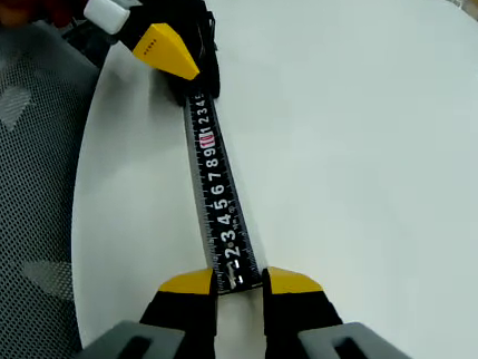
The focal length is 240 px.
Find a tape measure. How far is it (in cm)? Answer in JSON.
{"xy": [227, 242], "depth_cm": 12.1}
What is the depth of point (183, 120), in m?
0.194
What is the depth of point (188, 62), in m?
0.156
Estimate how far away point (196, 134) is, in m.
0.165
